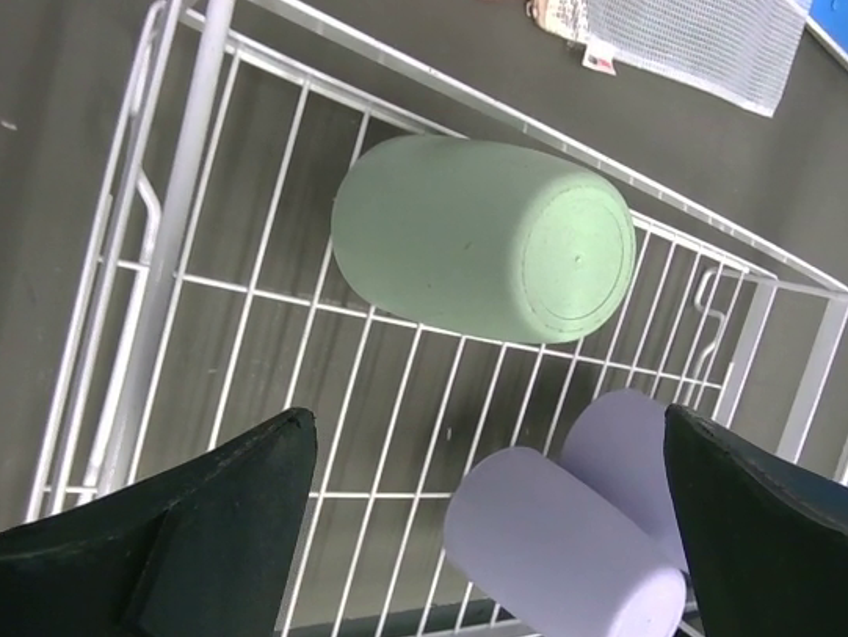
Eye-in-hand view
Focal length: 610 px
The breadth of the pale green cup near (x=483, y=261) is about 6.5 centimeters.
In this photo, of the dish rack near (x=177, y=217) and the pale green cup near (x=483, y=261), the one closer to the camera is the dish rack.
